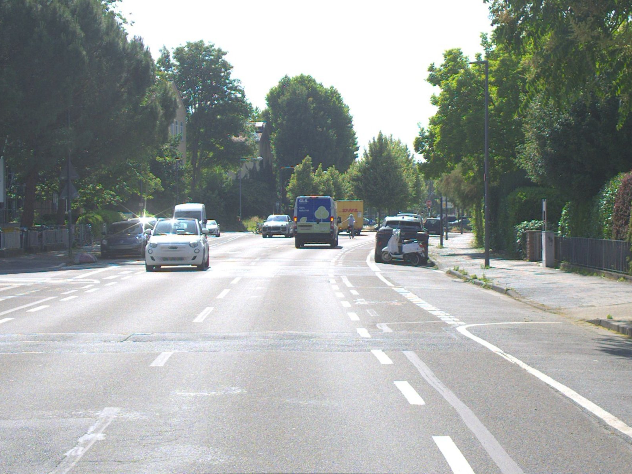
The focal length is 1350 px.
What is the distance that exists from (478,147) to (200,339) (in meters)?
37.1

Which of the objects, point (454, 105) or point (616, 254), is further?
point (454, 105)

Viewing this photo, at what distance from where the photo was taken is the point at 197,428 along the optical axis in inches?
365

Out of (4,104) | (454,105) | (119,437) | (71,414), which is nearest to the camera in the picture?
(119,437)

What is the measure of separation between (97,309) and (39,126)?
2810 centimetres

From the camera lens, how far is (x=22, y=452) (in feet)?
27.7

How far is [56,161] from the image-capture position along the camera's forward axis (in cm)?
4924

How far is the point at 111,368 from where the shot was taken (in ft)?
42.9

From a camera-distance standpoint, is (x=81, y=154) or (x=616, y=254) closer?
(x=616, y=254)

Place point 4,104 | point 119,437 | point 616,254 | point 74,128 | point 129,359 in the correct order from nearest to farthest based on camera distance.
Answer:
point 119,437
point 129,359
point 616,254
point 4,104
point 74,128

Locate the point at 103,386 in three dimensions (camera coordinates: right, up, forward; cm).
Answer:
(-187, -130, 1188)

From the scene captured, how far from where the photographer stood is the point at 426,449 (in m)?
8.75

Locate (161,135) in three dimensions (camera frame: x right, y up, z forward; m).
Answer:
(-6.62, 4.30, 57.80)

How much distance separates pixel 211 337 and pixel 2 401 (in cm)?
606

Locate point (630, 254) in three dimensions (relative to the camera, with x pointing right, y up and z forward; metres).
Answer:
(7.17, -0.39, 30.99)

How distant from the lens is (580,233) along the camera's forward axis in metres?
38.8

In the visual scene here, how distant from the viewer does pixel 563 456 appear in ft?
27.9

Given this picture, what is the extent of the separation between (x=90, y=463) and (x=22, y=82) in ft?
135

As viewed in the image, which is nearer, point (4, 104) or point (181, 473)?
point (181, 473)

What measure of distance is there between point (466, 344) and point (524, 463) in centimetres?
782

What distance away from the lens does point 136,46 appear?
52.4 meters

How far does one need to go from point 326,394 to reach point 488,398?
53.1 inches

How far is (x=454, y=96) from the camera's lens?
53.5 metres
